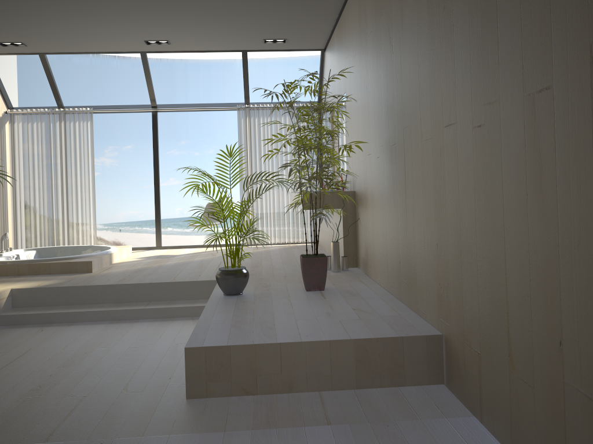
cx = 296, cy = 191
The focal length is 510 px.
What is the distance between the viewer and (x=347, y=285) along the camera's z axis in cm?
421

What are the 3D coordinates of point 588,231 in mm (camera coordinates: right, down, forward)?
(841, 116, 1476)

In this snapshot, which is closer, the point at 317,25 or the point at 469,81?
the point at 469,81

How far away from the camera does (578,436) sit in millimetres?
1557

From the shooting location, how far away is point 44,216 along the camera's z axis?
7.36 metres

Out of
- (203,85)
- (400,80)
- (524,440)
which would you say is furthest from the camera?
(203,85)

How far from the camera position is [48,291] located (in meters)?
4.58

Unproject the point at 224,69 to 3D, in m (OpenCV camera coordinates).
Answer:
(-2.52, -4.25, 17.89)

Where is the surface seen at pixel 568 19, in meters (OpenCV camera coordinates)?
(0.82, -0.52, 1.54)

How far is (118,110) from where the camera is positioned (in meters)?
7.44

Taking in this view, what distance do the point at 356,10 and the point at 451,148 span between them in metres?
2.72

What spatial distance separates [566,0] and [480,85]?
2.07 feet

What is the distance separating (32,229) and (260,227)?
327 centimetres

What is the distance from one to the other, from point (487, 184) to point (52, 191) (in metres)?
6.77

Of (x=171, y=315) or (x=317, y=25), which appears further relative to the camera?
(x=317, y=25)

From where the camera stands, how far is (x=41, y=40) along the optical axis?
20.7 ft

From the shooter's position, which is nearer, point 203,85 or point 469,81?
point 469,81

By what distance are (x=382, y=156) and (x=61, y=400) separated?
8.71ft

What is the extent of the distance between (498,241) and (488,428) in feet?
2.72

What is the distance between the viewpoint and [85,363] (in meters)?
3.23

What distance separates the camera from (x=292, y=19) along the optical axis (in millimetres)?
5860

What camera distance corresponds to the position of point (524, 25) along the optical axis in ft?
5.88

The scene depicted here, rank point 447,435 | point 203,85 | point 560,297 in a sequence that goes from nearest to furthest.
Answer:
point 560,297
point 447,435
point 203,85
